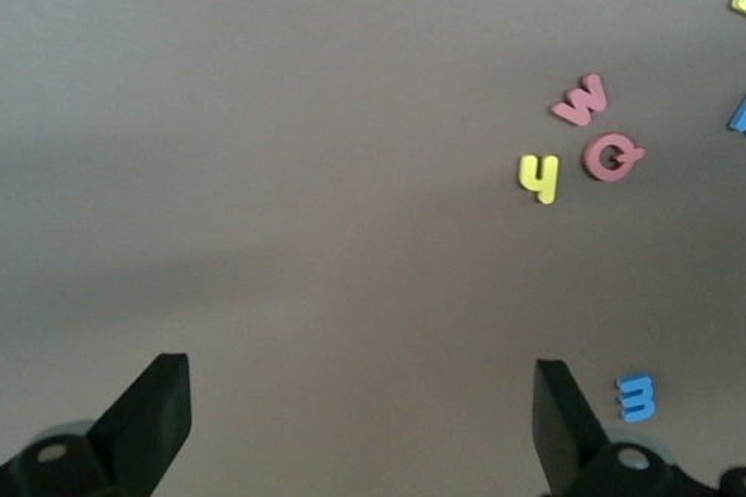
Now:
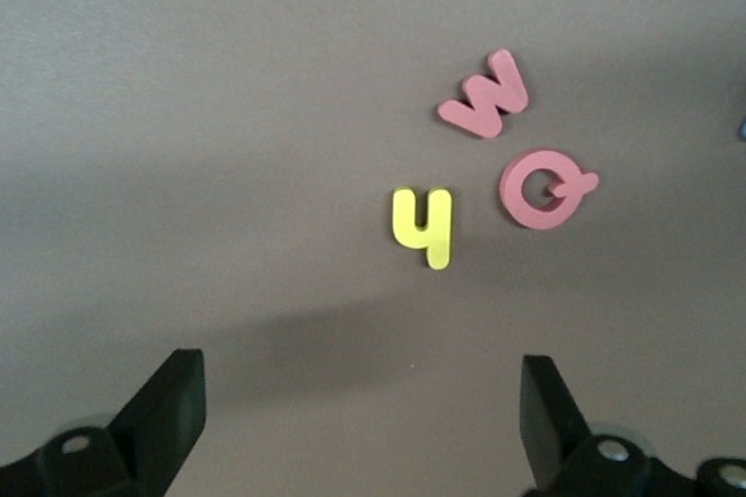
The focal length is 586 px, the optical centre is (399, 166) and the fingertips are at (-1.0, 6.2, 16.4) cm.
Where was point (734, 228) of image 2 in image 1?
[722, 183]
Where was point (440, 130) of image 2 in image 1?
[553, 120]
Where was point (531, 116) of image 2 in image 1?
[607, 113]
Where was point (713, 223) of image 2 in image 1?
[710, 180]
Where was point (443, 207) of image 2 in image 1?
[553, 166]
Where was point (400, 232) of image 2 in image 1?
[524, 181]
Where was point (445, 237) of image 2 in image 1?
[552, 184]
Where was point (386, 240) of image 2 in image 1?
[516, 186]
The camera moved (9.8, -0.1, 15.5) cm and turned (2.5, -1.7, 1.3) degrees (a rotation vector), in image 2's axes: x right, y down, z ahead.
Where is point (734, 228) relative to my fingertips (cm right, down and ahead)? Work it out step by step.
In image 1: (722, 183)
Lens distortion: small, but there's too little parallax to triangulate reliably
Depth ≈ 25.1 cm
Right of the camera ≈ 14.5 cm
Down from the camera ≈ 2.7 cm
Offset = (right, down, depth) - fingertips = (14.5, 2.7, 25.1) - (-1.0, 6.2, 16.4) = (15.5, -3.5, 8.7) cm
Would closing now pinch that exact spot? no
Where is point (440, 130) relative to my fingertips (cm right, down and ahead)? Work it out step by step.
In image 1: (553, 120)
Lens distortion: small
Corrected for the turn = (553, 120) rotated by (-2.5, 1.7, -1.3) degrees = (571, 142)
Parallax in x = 571 - 440 = 131 px
Pixels from centre = 571 - 399 = 172 px
Depth = (focal length * move right - pixels from centre * move ahead) / parallax = (586 * 9.8 - 172 * 15.5) / 131 = (5742.8 - 2666) / 131 = 3076.8 / 131 = 23.5 cm
Right of the camera = (x - centre x) * depth / focal length = (440 - 399) * 23.5 / 586 = 1.6 cm
Down from the camera = (y - centre y) * depth / focal length = (130 - 166) * 23.5 / 586 = -1.4 cm
Offset = (right, down, depth) - fingertips = (1.6, -1.4, 23.5) - (-1.0, 6.2, 16.4) = (2.6, -7.6, 7.1) cm
Would closing now pinch that exact spot? no
